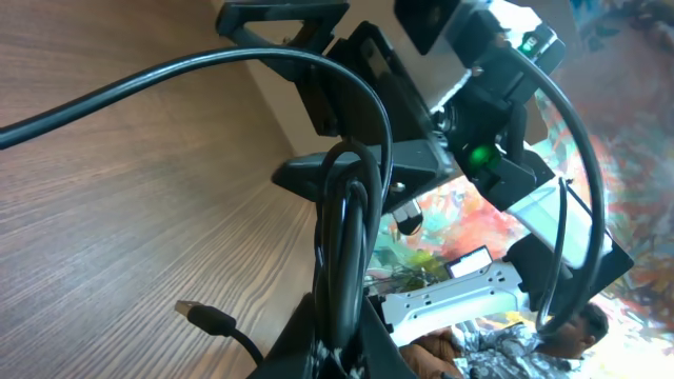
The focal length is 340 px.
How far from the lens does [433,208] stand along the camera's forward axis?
2.543 meters

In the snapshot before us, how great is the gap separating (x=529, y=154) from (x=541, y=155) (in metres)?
2.432

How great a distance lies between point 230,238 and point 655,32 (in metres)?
2.862

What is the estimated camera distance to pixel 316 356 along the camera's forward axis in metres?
0.074

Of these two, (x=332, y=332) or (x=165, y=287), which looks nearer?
(x=332, y=332)

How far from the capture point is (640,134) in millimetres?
2228

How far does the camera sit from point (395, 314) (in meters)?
0.482

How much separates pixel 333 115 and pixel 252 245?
0.400 meters

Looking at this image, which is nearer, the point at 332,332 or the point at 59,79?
the point at 332,332

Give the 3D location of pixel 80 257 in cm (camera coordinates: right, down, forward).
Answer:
(-23.2, 6.0, 30.4)

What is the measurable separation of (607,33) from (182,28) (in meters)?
2.589

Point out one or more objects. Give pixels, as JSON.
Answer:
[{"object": "looped cables", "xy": [348, 227]}]

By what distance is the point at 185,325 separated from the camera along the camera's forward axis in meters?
0.377

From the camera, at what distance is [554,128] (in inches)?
90.84

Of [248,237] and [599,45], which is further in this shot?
[599,45]

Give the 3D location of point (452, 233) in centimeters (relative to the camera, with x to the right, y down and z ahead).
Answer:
(86.1, 32.1, 256.4)

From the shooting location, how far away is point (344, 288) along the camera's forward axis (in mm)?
76

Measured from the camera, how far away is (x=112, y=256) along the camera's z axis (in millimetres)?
333
